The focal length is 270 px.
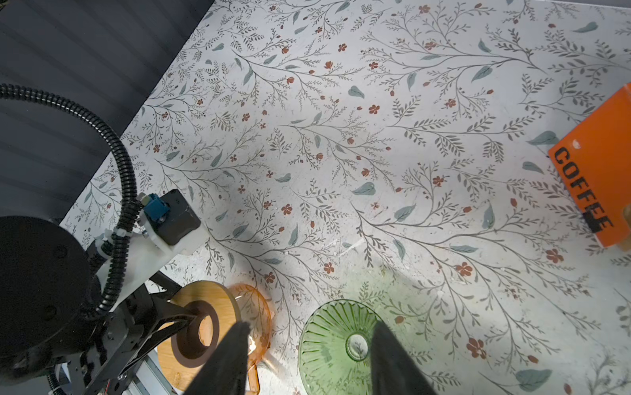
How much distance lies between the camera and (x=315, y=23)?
1.678 feet

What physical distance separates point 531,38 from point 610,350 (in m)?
0.363

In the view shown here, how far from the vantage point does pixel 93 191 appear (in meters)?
0.559

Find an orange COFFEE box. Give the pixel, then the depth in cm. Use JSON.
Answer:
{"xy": [601, 159], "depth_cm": 25.9}

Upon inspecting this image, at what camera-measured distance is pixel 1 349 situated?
11.2 centimetres

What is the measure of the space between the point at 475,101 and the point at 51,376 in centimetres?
76.4

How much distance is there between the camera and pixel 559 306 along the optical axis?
0.938ft

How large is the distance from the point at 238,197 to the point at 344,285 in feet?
0.715

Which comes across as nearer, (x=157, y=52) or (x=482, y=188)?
(x=482, y=188)

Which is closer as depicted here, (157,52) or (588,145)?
(588,145)

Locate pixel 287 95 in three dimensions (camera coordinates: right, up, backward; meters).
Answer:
(-0.053, 0.175, -0.478)

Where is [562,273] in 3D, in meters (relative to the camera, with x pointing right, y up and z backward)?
(0.262, -0.075, -0.293)

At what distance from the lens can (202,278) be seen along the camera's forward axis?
0.420 metres

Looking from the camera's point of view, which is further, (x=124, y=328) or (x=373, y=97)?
(x=373, y=97)

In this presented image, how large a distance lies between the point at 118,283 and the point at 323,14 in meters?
0.533

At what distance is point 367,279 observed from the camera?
349 mm

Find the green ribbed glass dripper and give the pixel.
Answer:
(338,359)

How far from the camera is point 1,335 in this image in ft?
0.371

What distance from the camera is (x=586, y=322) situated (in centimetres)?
27.6
